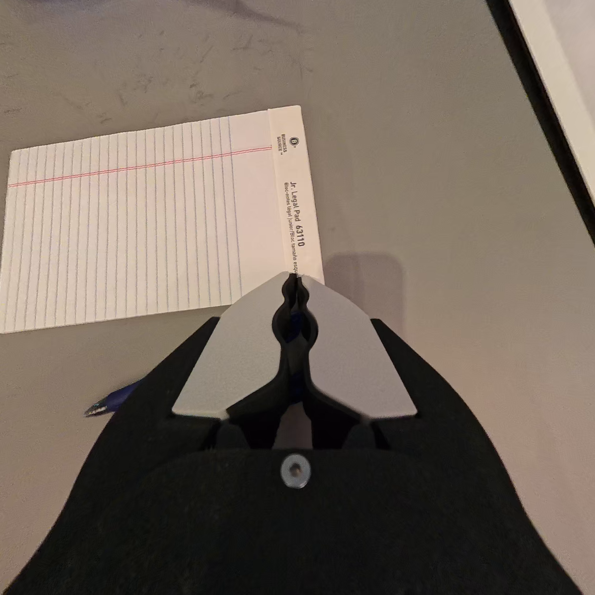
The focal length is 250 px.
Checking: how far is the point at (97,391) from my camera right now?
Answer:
5.8 inches
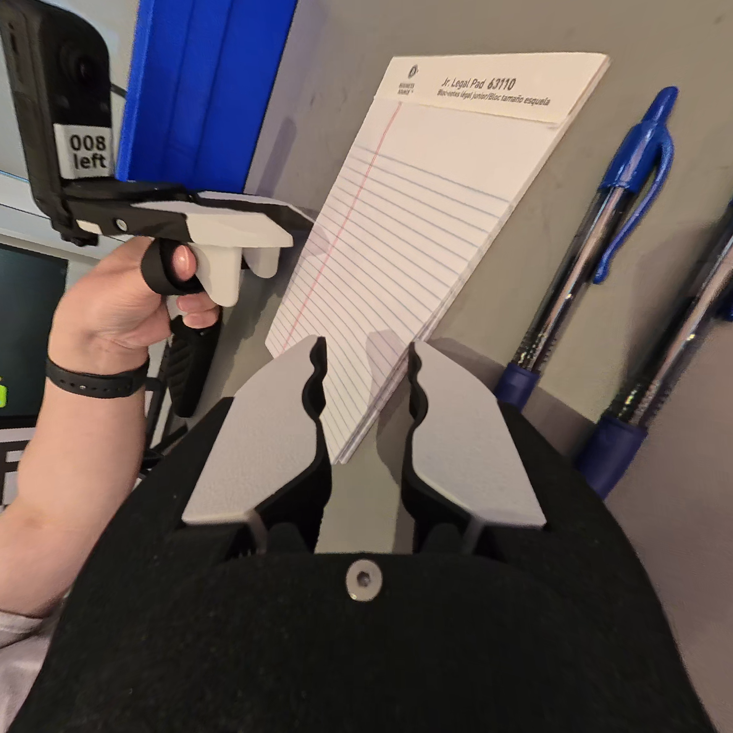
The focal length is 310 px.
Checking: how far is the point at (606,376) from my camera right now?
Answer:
3.9 inches
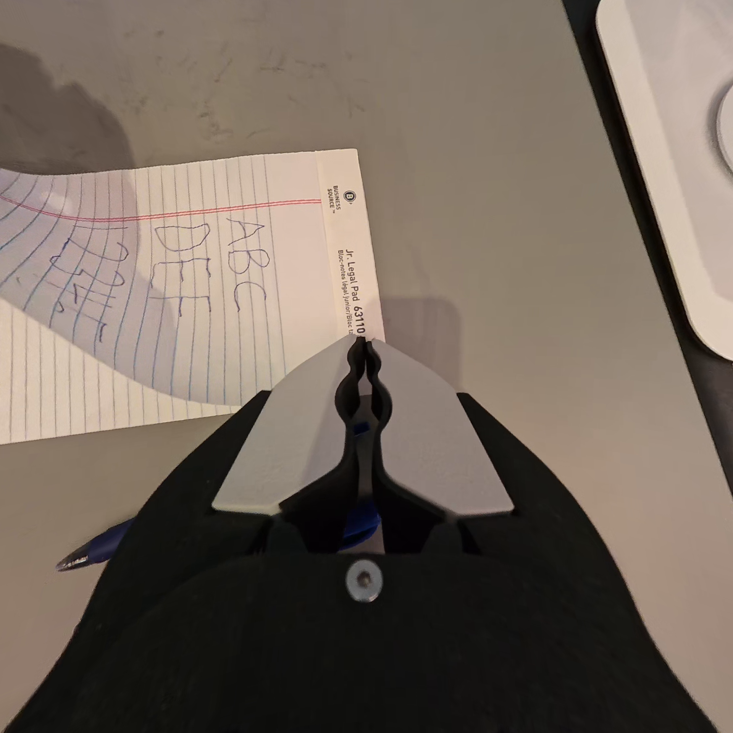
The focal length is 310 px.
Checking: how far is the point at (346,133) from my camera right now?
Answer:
6.5 inches
